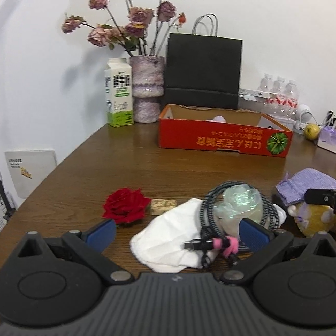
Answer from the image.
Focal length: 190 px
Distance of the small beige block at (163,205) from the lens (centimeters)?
24.3 cm
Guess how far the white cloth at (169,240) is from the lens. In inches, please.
7.4 in
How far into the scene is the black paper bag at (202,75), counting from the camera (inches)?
23.3 in
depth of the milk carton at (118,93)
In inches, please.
22.9 in
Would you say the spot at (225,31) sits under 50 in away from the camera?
Yes
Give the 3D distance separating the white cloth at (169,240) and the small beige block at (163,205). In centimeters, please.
6.2 cm
